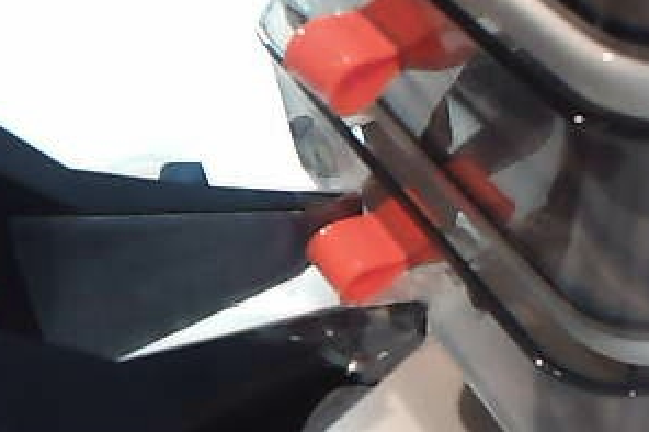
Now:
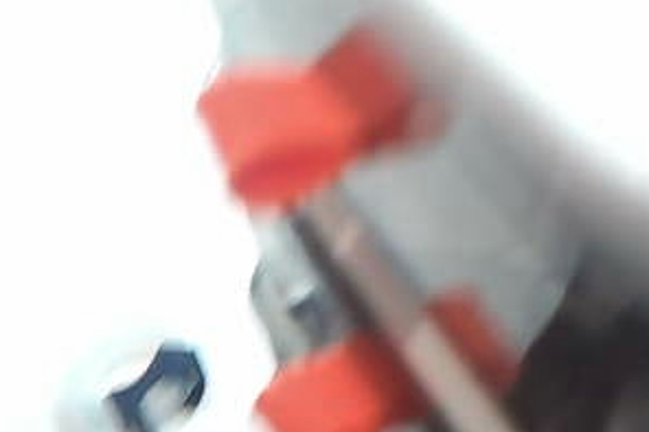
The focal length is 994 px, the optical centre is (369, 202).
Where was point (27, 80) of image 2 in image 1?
out of view
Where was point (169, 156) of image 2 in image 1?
[152, 12]
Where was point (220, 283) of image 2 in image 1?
[211, 123]
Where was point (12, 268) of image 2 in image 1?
[3, 118]
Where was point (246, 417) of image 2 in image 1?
hidden
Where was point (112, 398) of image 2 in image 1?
hidden
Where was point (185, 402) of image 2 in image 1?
hidden
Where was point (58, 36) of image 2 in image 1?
out of view
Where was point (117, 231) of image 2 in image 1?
[105, 81]
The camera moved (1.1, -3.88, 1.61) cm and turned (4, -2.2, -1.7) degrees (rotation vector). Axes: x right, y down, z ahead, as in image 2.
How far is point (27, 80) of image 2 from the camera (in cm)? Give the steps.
Same point in image 1: out of view, so can't triangulate
Depth ≈ 53.8 cm
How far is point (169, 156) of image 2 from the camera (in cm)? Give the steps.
Same point in image 1: (152, 12)
Lens distortion: small
Corrected for the turn = (152, 12) rotated by (-4, 2.2, 1.7) degrees = (198, 79)
Parallax in y = 79 - 156 = -77 px
Pixels from centre = 79 - 202 = -123 px
Depth = (focal length * move down - pixels from centre * move ahead) / parallax = (994 * (-3.88) - (-123) * 1.61) / (-77) = (-3856.72 - (-198.03)) / (-77) = -3658.69 / (-77) = 47.5 cm
